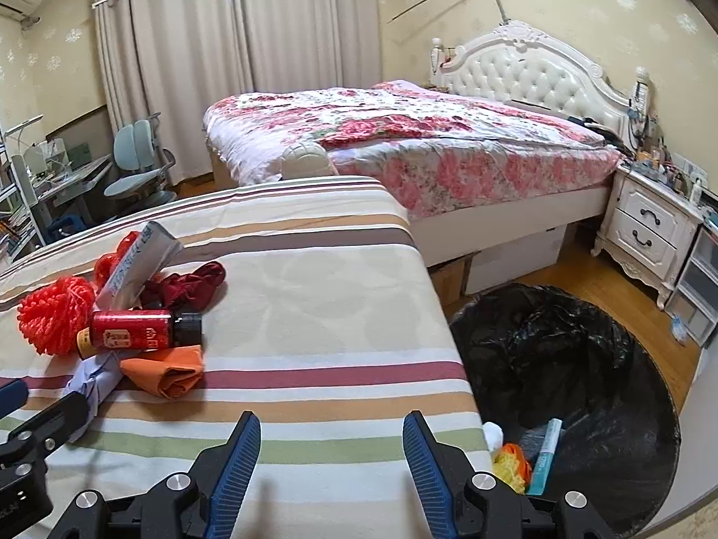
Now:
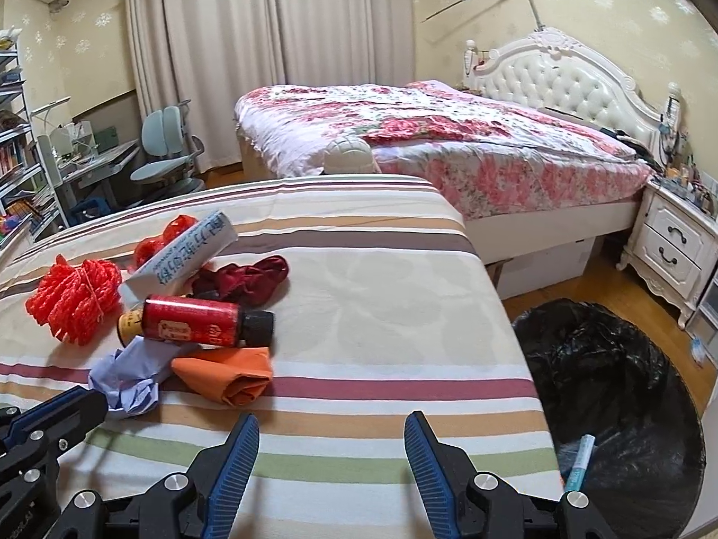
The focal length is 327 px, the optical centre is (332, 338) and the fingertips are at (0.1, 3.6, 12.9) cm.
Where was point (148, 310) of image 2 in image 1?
[93, 321]
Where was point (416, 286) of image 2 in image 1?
[345, 281]
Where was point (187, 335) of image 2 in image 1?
[128, 341]
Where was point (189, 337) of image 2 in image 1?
[130, 342]
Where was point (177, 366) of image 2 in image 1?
[124, 367]
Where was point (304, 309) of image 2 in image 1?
[238, 309]
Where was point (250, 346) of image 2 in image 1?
[183, 346]
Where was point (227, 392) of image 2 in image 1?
[161, 385]
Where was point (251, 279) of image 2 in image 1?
[191, 286]
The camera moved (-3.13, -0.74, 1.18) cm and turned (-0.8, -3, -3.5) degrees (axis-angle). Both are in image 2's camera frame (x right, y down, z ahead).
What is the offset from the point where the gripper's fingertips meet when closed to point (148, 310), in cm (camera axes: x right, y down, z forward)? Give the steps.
In image 1: (93, 321)
Lens distortion: too large to triangulate
Estimated depth ≈ 14.6 cm
Right of the camera ≈ -9.3 cm
Down from the camera ≈ -1.4 cm
From the fingertips = (right, down, depth) − fingertips = (-9.3, -1.4, 14.6) − (0.1, 3.6, 12.9) = (-9.4, -5.0, 1.7) cm
Between the fingers? no
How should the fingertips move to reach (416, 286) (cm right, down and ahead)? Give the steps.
In image 1: (345, 281)
Lens distortion: small
With the camera's turn undone = (345, 281) rotated by (0.8, 3, 3.5) degrees = (366, 277)
Parallax in x = 366 − 416 = -50 px
Pixels from centre = 366 − 332 = 34 px
Depth = (focal length × move right − pixels from centre × move ahead) ÷ parallax = (327 × (-3.13) − 34 × 1.18) ÷ (-50) = (-1023.51 − 40.12) ÷ (-50) = -1063.63 ÷ (-50) = 21.3 cm
Right of the camera ≈ 5.6 cm
Down from the camera ≈ -3.4 cm
From the fingertips = (right, down, depth) − fingertips = (5.6, -3.4, 21.3) − (0.1, 3.6, 12.9) = (5.5, -7.0, 8.4) cm
Between the fingers? no
